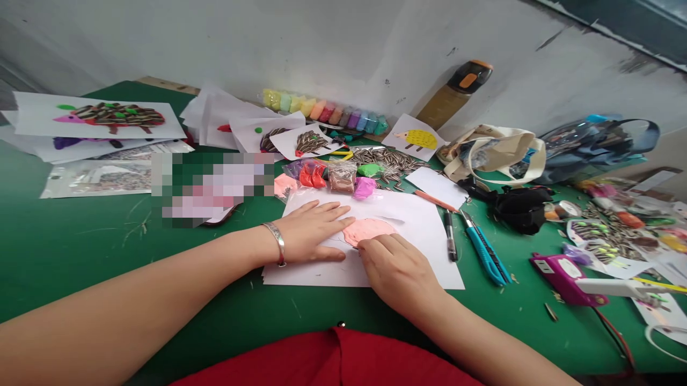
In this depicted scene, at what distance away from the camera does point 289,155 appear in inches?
12.98

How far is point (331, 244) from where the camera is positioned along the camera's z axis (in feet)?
0.819

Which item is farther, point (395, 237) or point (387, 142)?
point (387, 142)

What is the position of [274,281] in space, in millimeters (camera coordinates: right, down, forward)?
(-83, 144, 205)

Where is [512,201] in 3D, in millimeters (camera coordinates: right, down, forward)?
(380, 25, 369)

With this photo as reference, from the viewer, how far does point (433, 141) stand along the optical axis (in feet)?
1.458

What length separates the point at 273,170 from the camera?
30.3 cm

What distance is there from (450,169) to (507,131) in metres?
0.154

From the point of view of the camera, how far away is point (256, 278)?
205mm

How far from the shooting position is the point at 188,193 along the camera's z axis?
0.773ft

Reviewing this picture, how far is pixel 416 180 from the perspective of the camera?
0.401 metres

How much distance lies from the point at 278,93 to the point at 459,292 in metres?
0.608

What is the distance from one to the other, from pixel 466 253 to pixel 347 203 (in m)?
0.249

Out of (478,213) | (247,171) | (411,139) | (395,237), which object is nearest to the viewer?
(395,237)

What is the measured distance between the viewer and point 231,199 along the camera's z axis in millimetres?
265

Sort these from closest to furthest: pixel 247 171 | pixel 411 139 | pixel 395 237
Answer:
pixel 395 237 → pixel 247 171 → pixel 411 139

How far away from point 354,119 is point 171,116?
363 millimetres

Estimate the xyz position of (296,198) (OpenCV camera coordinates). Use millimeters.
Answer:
(-73, 11, 269)

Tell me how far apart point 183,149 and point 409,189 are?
0.438 m

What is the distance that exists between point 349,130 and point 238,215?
399 mm

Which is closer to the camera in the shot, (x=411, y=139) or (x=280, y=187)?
(x=280, y=187)

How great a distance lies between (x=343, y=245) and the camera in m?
0.254
